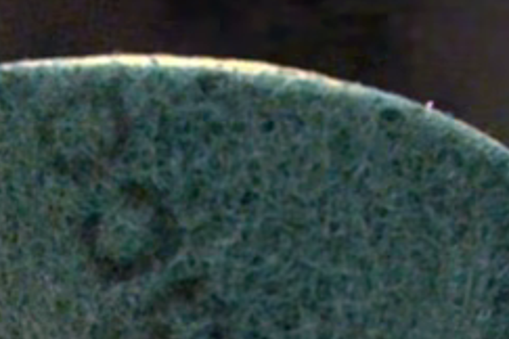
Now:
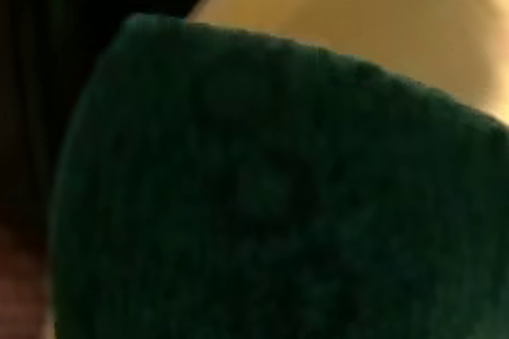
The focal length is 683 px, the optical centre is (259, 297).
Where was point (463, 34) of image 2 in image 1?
out of view
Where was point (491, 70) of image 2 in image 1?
out of view
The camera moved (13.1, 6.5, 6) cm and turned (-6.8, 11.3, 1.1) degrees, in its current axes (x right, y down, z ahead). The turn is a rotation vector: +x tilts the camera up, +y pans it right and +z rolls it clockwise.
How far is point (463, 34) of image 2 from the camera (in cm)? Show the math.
Match in image 1: out of view, so can't triangulate
Depth by eye ≈ 11.2 cm
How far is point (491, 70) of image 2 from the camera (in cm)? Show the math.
Match in image 1: out of view, so can't triangulate
Depth by eye ≈ 11.5 cm
